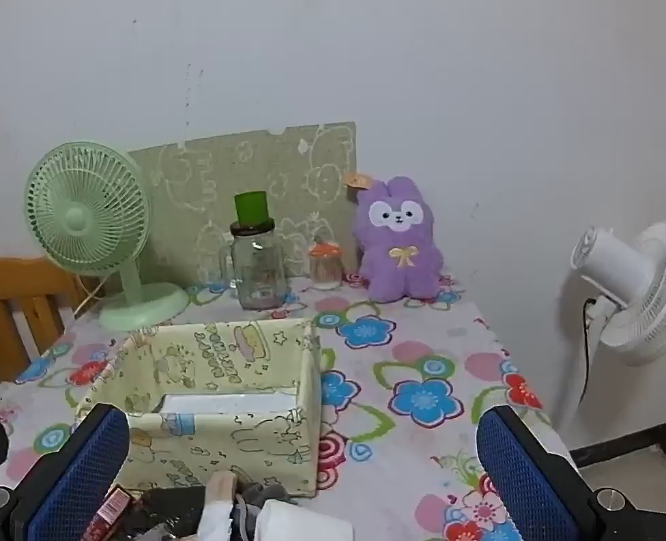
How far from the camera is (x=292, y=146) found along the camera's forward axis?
0.732 metres

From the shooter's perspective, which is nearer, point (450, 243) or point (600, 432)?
point (450, 243)

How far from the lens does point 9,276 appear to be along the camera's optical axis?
0.758 meters

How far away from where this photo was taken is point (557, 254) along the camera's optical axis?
31.82 inches

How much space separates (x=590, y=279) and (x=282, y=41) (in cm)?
69.5

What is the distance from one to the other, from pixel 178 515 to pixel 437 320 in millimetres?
442

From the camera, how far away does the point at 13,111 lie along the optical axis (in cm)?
66.3

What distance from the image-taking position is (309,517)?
265mm

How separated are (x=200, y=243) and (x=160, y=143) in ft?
0.694

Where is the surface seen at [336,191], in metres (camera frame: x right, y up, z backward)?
(0.006, 0.145, -0.761)

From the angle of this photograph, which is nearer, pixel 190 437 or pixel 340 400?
pixel 190 437

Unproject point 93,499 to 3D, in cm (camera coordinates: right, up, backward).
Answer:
(-5.5, -5.4, -7.6)

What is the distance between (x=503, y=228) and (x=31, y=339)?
1.112m

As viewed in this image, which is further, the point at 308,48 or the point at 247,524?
the point at 308,48

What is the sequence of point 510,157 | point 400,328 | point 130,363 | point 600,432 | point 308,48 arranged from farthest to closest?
1. point 600,432
2. point 510,157
3. point 308,48
4. point 400,328
5. point 130,363

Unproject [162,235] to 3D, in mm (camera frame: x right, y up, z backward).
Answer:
(-333, 72, -779)

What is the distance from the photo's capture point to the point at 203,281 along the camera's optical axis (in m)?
0.813

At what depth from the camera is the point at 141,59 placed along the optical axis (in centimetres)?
65.7

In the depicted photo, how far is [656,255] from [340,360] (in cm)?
62.2

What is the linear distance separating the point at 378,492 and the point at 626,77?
92.8 cm

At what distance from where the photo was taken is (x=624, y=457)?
1.058 m

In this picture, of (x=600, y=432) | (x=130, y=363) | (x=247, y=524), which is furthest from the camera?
(x=600, y=432)

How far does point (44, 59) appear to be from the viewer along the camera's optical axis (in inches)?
24.91
